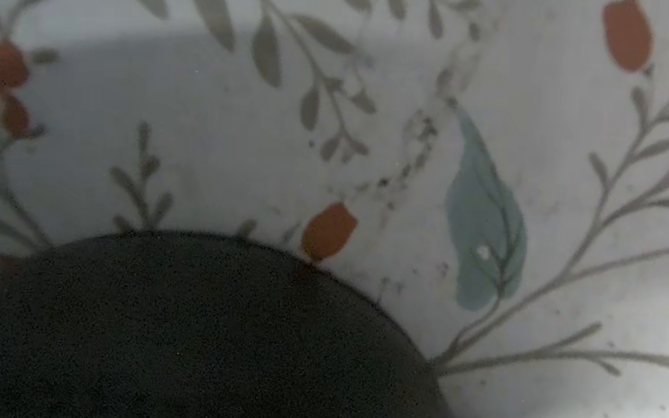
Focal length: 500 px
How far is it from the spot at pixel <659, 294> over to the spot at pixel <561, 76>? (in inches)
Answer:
1.6 in
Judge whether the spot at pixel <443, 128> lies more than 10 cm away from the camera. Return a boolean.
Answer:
false
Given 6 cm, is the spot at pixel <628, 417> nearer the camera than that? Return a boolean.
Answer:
false
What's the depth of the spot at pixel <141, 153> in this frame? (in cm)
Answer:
7.7 cm
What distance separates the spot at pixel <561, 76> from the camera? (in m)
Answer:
0.064 m
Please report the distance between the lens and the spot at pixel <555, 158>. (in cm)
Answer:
6.9 cm
